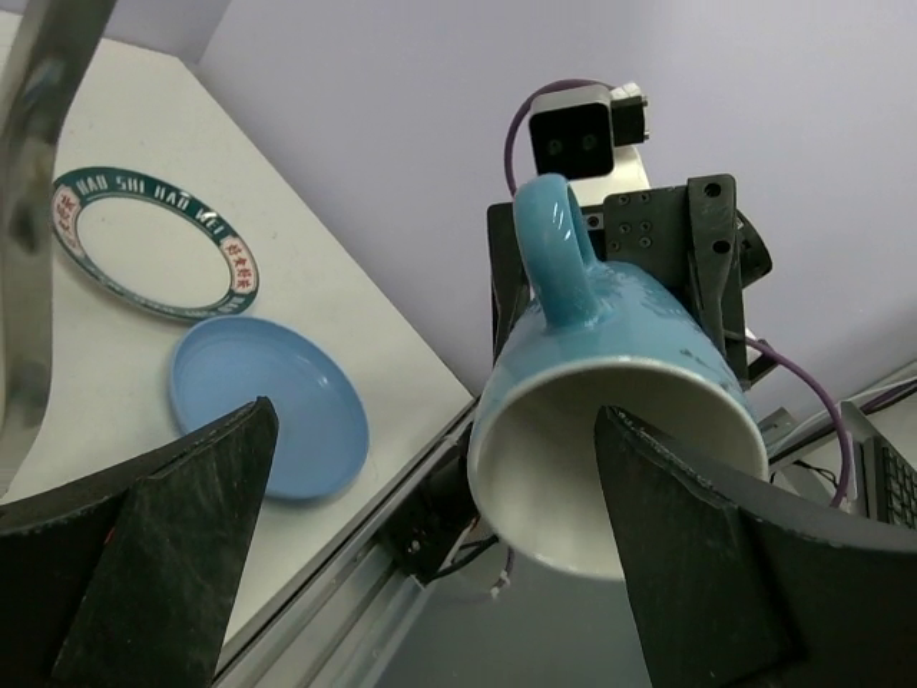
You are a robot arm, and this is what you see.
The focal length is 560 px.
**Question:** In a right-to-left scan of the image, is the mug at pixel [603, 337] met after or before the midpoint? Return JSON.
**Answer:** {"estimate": "before"}

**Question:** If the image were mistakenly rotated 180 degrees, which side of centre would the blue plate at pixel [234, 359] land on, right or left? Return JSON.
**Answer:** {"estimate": "right"}

